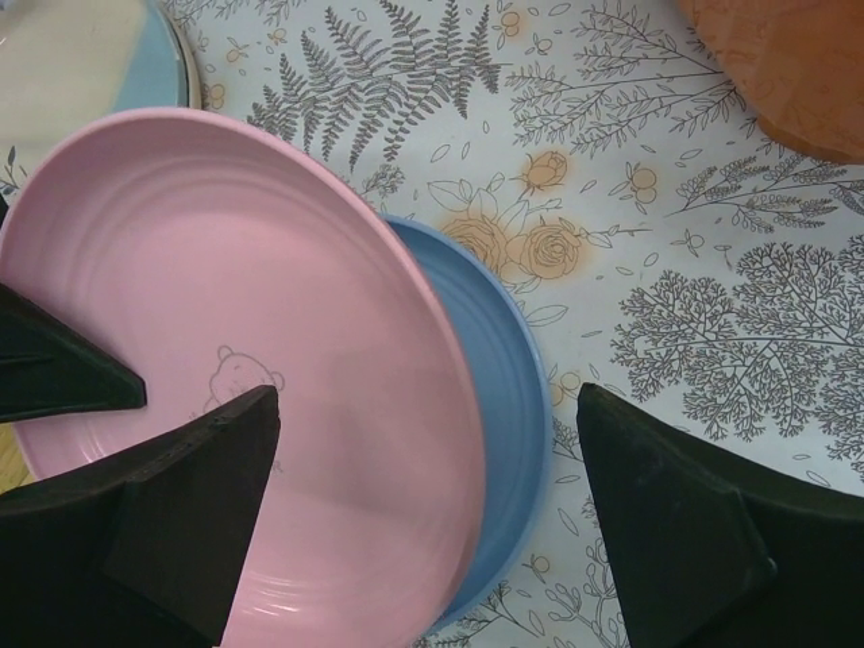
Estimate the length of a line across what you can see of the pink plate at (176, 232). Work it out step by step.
Physical size ≈ 18.4 cm
Edge pixels: (29, 183), (462, 576)
Apparent size = √((462 - 29)² + (576 - 183)²) = 585 px
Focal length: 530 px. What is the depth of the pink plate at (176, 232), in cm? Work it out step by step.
Depth = focal length × physical size / apparent size = 530 × 18.4 / 585 = 16.7 cm
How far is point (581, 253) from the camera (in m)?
0.245
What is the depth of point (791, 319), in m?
0.215
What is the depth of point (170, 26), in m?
0.313
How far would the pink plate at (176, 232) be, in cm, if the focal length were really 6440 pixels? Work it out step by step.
Depth = focal length × physical size / apparent size = 6440 × 18.4 / 585 = 202.6 cm
